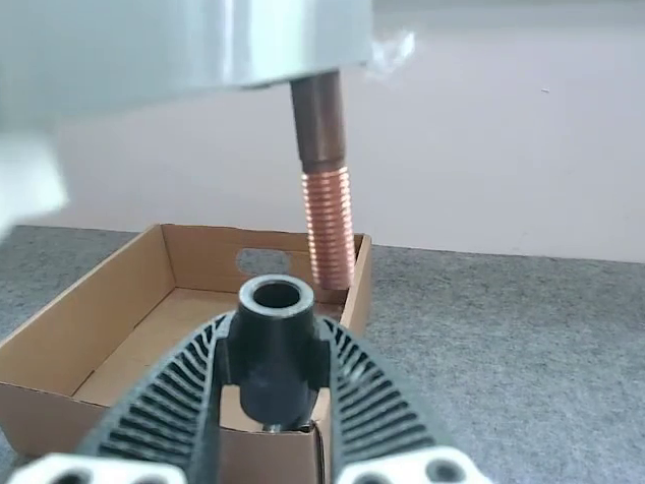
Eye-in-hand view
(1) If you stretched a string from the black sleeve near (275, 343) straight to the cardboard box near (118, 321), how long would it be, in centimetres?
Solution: 27.9 centimetres
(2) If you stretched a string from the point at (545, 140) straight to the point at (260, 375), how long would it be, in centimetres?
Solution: 36.2 centimetres
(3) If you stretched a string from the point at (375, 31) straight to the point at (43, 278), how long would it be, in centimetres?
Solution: 39.2 centimetres
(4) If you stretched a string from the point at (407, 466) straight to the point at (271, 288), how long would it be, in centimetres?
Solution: 5.7 centimetres
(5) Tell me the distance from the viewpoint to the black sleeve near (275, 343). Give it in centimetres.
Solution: 10.7 centimetres
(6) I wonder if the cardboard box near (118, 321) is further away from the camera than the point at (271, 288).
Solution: Yes
